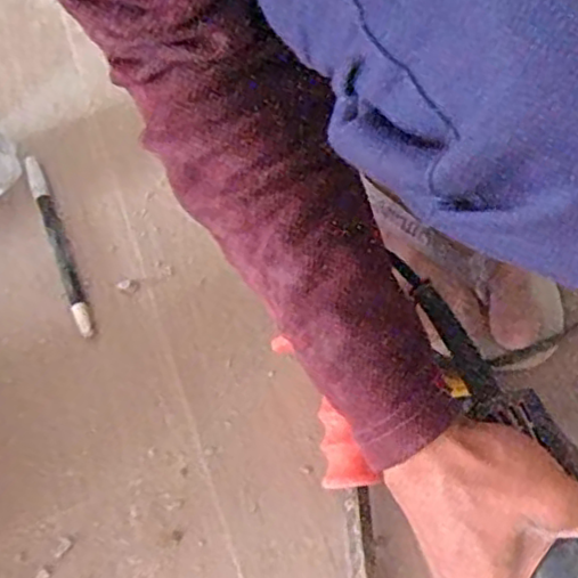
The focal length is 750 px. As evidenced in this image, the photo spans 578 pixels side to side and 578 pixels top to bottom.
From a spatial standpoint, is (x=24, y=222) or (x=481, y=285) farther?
(x=24, y=222)

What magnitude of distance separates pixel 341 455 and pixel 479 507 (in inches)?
5.01

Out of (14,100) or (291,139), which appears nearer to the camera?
(291,139)

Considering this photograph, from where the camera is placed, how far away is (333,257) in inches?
13.00

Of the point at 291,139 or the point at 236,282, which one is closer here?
the point at 291,139

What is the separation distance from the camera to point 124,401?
0.505m

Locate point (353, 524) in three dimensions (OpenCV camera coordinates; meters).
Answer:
(0.038, 0.134, 0.423)

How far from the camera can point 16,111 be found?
61.2 centimetres

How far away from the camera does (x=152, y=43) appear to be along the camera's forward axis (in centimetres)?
30.9

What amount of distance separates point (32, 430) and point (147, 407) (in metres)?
0.073

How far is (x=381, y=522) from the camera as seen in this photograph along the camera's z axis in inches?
17.16

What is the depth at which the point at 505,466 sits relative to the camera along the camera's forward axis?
31.4 centimetres

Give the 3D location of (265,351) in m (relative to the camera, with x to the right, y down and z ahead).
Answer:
(-0.013, 0.041, 0.496)

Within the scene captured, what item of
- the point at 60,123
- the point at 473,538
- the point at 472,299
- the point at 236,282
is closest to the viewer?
the point at 473,538

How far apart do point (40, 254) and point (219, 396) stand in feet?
0.546

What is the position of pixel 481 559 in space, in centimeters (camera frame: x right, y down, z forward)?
(8.5, 11.9, 31.8)

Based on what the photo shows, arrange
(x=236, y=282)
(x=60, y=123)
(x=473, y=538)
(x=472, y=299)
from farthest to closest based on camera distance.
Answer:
(x=60, y=123), (x=236, y=282), (x=472, y=299), (x=473, y=538)

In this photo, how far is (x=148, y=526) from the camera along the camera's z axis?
0.473m

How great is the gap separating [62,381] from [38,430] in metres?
0.033

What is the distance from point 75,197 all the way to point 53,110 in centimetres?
8.5

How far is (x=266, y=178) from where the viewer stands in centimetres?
32.6

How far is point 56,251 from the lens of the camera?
0.553 m

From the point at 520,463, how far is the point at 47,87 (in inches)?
18.57
